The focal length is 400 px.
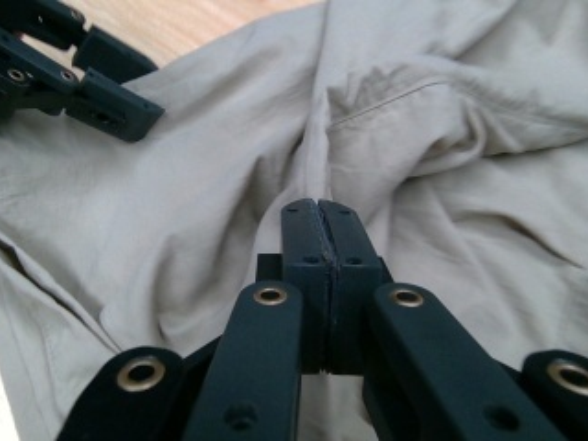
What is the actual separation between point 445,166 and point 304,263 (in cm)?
13.9

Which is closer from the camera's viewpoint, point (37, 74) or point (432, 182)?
point (37, 74)

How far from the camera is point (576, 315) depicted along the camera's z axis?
0.172 meters

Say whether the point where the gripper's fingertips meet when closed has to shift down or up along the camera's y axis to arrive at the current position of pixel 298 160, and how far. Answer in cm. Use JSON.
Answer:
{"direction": "up", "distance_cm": 3.7}

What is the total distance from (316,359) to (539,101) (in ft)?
0.619

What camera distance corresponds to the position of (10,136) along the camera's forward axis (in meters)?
0.196

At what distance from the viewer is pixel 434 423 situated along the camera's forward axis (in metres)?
0.054

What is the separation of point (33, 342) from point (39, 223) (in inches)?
2.26

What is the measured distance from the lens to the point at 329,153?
0.616ft

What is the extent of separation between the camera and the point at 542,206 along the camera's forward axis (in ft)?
0.650

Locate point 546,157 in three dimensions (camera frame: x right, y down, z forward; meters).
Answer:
(0.134, -0.034, 0.214)

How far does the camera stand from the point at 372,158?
18.6 centimetres

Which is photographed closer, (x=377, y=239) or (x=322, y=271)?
(x=322, y=271)

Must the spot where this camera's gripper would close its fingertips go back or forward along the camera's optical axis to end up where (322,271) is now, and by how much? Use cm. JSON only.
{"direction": "back", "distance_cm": 2.8}

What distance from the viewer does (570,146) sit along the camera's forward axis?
217mm

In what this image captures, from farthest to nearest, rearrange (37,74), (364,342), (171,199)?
1. (171,199)
2. (37,74)
3. (364,342)

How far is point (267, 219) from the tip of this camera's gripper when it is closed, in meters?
0.073

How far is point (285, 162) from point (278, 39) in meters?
0.069

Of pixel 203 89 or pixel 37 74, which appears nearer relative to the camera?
pixel 37 74

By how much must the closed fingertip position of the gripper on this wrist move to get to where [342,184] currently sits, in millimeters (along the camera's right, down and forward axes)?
(17, -25, 73)

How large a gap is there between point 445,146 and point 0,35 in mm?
191

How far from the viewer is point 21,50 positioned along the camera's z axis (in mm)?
150

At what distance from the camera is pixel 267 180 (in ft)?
0.640

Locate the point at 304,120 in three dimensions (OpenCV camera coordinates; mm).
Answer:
(5, -51, 203)

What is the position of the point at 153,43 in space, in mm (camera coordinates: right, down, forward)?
(-93, -117, 259)

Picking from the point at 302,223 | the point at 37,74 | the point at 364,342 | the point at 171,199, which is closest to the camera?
the point at 364,342

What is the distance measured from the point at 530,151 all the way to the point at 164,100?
0.644 feet
